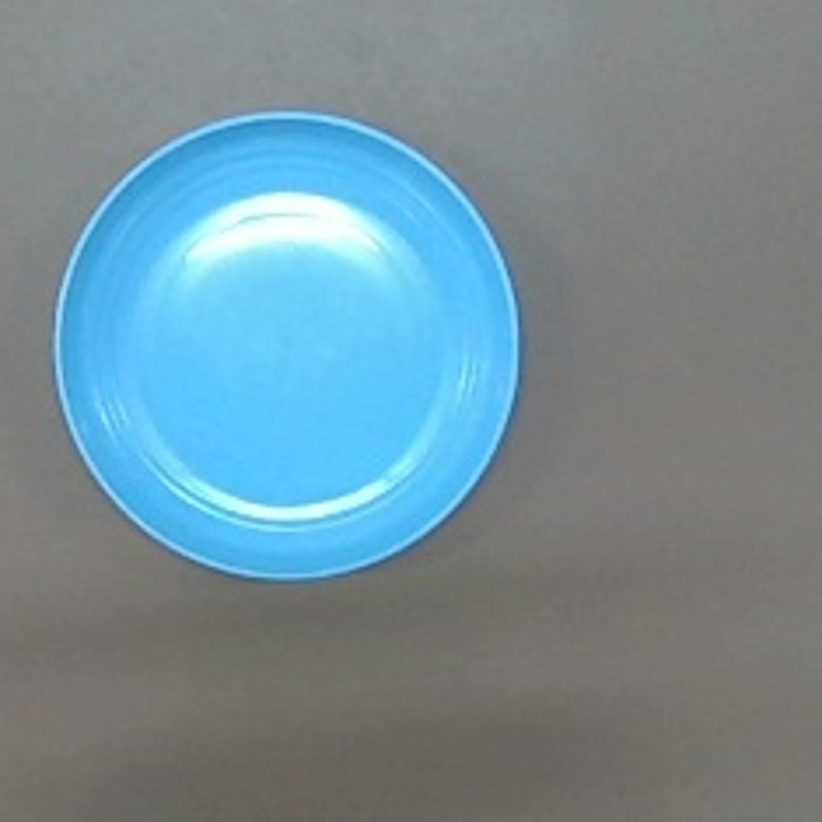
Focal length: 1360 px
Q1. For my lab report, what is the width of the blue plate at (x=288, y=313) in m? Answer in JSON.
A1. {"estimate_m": 0.196}

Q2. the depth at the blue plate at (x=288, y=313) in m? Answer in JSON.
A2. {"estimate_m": 0.591}

